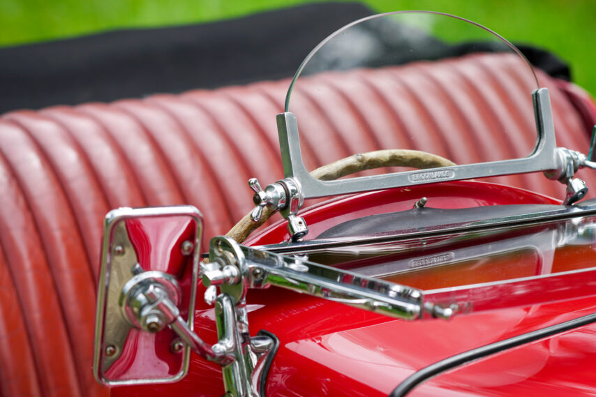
the rectangular side mirror at (146, 294) longest dimension: 15.4 centimetres
physical length of the chrome lever at (257, 199): 4.4 centimetres
the chrome windscreen bracket at (322, 188) max extent: 35.8 centimetres
the chrome mirror frame at (130, 282) physical width: 8.4 centimetres
the rectangular side mirror at (146, 294) span across: 8.4 centimetres
approx. length of the chrome mirror frame at (130, 282): 15.4 centimetres
